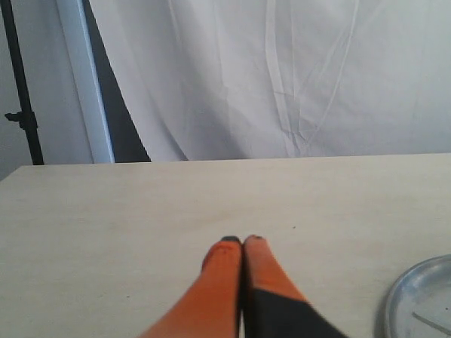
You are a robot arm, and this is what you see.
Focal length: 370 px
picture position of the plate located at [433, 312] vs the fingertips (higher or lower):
lower
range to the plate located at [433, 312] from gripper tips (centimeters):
29
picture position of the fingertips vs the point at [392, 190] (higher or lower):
lower
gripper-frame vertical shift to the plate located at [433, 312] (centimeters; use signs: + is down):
17
